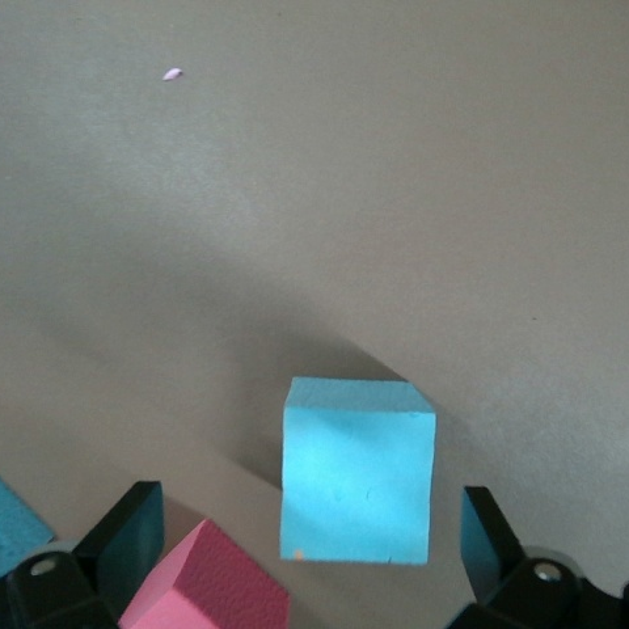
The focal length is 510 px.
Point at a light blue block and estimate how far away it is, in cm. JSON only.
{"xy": [357, 435], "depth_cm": 19.4}
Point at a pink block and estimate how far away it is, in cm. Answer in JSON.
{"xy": [207, 583], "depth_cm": 21.9}
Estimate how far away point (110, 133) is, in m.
0.238
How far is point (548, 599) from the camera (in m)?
0.096
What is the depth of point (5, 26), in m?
0.233
